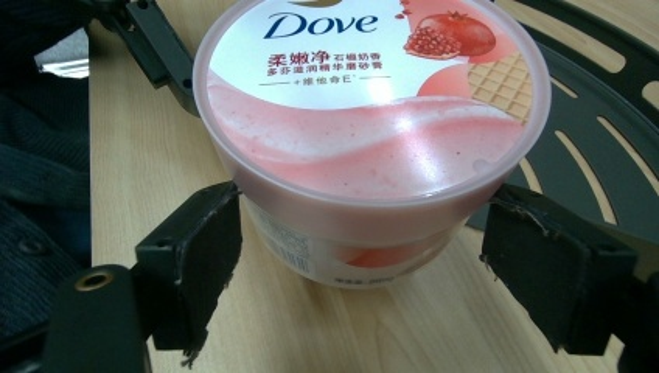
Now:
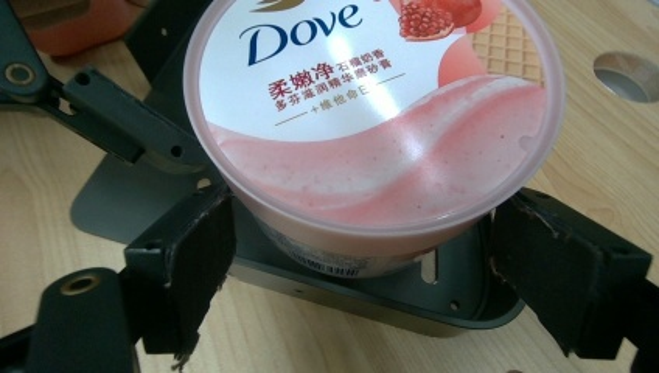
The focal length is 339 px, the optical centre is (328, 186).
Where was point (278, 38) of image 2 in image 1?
moved
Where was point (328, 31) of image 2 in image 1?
moved
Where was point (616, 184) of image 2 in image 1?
out of view
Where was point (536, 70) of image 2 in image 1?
moved
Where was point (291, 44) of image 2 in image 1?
moved
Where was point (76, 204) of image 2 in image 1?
hidden
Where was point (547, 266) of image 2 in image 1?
on the gripper
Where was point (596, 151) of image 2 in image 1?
out of view
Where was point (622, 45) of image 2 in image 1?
out of view
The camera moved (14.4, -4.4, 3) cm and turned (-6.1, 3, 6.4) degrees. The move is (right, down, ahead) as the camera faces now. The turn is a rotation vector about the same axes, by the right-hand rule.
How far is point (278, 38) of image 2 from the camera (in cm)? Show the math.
In image 1: it moved, so can't triangulate
Depth: about 9.0 cm
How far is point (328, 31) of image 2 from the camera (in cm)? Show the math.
In image 1: it moved, so can't triangulate
Depth: about 9.0 cm
